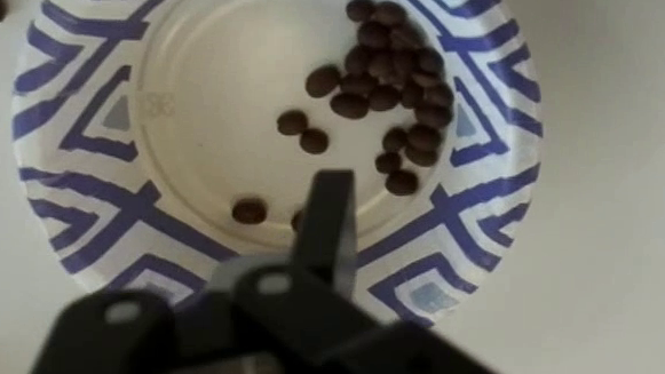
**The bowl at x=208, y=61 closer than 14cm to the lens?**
no

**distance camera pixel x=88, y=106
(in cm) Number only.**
26.1

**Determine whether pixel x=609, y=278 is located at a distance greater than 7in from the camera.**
yes

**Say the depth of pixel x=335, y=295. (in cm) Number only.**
11.6

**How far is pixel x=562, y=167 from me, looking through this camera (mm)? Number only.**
290

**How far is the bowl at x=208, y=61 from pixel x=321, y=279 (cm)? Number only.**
16.5

